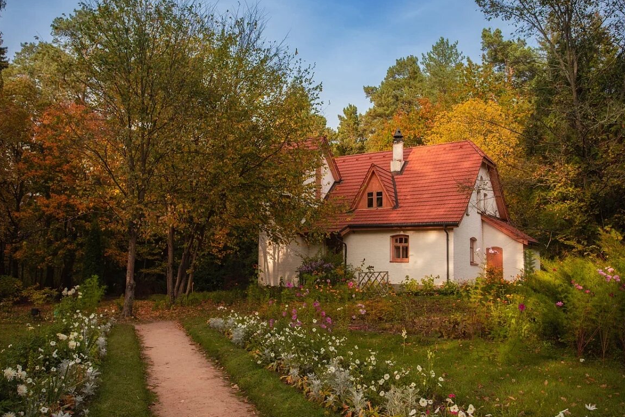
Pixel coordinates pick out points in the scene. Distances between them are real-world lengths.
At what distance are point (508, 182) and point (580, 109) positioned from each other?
162 inches

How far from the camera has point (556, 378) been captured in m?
7.39

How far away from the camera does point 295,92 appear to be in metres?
19.9

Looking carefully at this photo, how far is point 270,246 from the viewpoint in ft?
86.7

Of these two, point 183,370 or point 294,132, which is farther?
point 294,132

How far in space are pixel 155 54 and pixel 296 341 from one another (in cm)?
1133

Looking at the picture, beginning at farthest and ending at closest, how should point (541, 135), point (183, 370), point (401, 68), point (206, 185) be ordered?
point (401, 68)
point (541, 135)
point (206, 185)
point (183, 370)

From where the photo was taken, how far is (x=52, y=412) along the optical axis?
5.37m

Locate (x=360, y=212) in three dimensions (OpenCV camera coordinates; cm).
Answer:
(230, 20, 2409)

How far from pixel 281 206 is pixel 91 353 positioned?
38.7 feet

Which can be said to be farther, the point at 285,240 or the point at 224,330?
the point at 285,240

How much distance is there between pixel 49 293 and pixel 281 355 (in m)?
14.3

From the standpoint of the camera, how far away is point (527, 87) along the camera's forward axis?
70.9 feet

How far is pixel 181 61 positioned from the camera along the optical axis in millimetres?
16354

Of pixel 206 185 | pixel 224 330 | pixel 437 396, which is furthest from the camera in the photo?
pixel 206 185

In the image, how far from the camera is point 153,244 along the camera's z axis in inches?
989

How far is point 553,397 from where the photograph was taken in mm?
6518

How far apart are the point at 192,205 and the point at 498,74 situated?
101 feet

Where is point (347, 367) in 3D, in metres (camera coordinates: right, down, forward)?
(0.48, 2.20, 6.96)

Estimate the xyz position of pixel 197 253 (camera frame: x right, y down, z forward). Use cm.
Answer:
(-490, 192, 2154)

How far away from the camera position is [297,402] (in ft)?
21.1

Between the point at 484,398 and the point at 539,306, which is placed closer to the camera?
the point at 484,398

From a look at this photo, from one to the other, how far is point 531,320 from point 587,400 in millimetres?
2923
